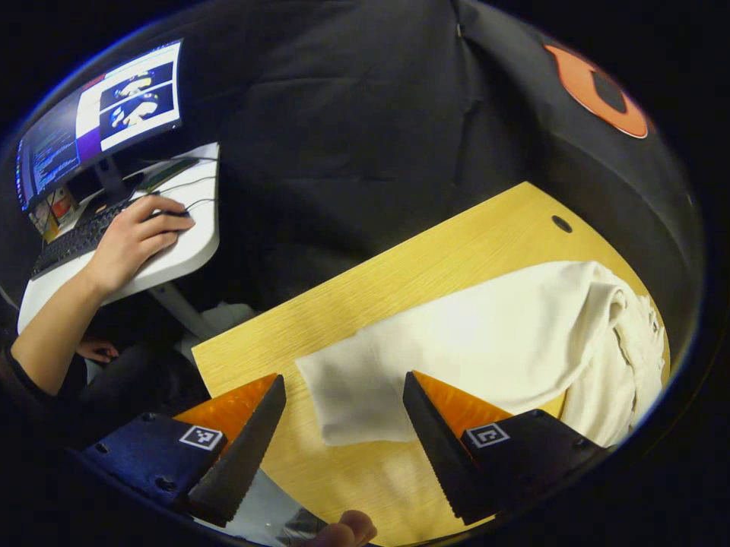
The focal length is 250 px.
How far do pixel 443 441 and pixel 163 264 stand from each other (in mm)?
312

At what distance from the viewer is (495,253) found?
0.279m

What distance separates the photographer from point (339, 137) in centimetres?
56.0

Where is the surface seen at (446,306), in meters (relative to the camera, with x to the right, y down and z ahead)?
(0.078, 0.035, 0.219)

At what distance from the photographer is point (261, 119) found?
49.2 centimetres

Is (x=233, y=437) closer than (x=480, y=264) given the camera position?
Yes

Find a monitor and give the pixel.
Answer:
[99,121]

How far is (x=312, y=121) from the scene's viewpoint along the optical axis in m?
0.515

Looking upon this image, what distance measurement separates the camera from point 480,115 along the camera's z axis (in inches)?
18.18

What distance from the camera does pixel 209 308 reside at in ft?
3.611

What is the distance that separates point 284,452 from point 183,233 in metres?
0.295

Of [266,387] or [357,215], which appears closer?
[266,387]

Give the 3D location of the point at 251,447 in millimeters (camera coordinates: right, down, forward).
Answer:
(-46, 83, 69)

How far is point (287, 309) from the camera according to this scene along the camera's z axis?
0.689 ft

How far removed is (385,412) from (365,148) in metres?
0.671

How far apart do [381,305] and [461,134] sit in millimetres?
625

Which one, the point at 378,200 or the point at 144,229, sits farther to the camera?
the point at 378,200

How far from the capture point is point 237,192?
26.87 inches
